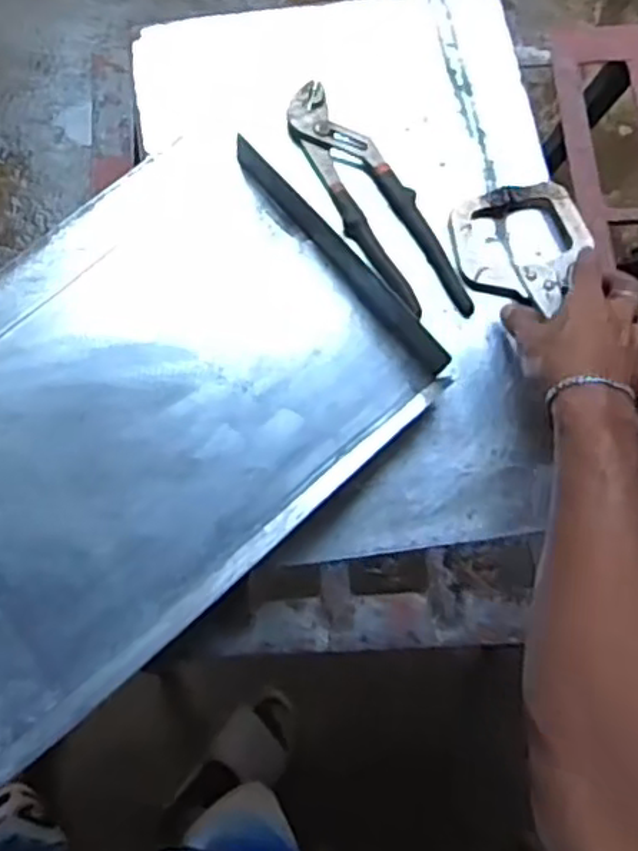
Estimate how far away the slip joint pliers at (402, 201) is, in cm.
70.1
